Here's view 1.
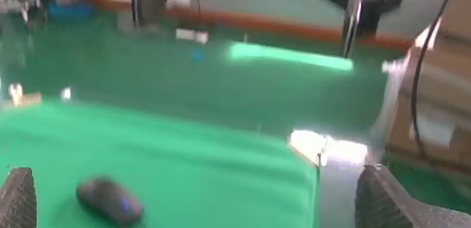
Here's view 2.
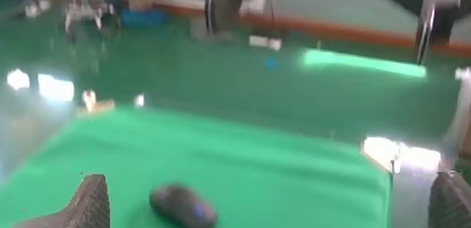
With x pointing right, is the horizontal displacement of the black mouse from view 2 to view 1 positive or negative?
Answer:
Negative.
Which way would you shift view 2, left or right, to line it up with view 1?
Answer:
Left.
